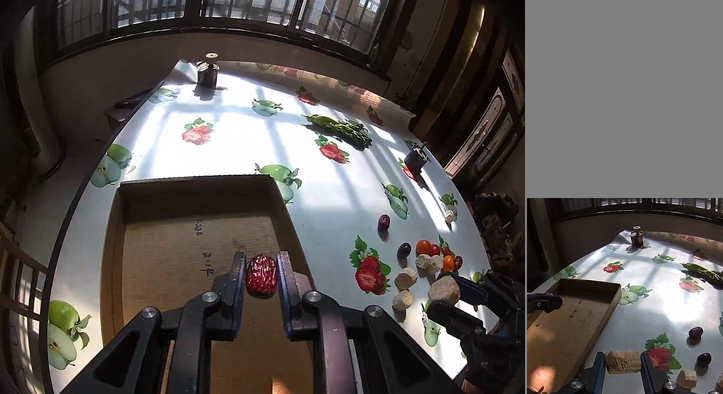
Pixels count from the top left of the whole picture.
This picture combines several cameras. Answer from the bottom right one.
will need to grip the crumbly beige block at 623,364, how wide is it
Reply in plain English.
Measured across, the crumbly beige block at 623,364 comes to 1.8 cm.

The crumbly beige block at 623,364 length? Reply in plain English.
Based on the photo, the length of the crumbly beige block at 623,364 is estimated at 2.7 cm.

